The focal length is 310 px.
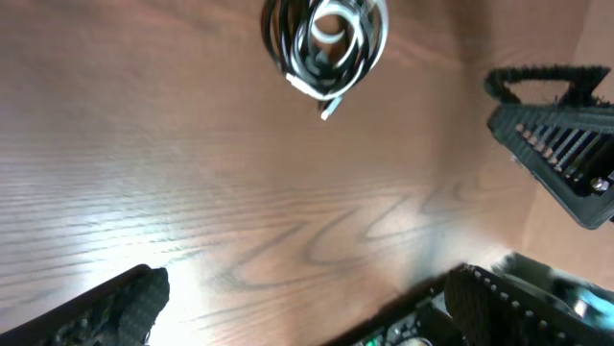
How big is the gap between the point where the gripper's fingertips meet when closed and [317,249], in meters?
0.284

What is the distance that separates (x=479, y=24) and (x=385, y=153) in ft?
0.851

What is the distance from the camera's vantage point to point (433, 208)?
20.71 inches

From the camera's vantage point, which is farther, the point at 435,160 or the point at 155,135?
the point at 435,160

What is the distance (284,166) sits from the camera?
1.019ft

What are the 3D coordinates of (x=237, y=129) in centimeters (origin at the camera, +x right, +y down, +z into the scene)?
(-6.2, -3.8, 26.9)

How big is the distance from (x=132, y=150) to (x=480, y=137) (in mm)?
562

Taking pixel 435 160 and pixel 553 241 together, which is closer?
pixel 435 160

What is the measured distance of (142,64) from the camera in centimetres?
21.2

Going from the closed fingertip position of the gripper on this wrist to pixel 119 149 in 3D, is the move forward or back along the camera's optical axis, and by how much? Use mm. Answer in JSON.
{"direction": "forward", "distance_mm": 122}

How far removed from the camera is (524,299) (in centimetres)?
7.2

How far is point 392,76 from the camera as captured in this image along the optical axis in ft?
1.229

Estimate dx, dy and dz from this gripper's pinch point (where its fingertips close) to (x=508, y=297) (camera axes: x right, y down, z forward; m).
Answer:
(0.050, -0.004, -0.020)

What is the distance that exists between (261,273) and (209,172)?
0.129m

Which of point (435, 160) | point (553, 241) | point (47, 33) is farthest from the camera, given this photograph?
point (553, 241)

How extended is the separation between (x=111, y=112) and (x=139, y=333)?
17.0 centimetres

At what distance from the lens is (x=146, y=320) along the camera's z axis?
93 mm

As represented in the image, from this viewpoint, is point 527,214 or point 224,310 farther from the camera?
point 527,214

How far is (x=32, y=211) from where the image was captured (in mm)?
196

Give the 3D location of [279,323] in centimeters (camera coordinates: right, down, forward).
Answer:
(-3.5, 17.7, 36.7)

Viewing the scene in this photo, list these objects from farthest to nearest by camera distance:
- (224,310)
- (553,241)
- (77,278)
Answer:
1. (553,241)
2. (224,310)
3. (77,278)

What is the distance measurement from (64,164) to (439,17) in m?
0.432

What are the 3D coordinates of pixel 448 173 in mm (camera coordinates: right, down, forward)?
(237, 0, 528)

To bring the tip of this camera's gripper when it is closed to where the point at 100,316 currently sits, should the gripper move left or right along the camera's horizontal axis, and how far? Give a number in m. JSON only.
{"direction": "left", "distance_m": 0.048}

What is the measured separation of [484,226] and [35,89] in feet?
2.561

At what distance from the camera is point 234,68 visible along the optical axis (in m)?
0.252

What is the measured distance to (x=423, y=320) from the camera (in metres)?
0.524
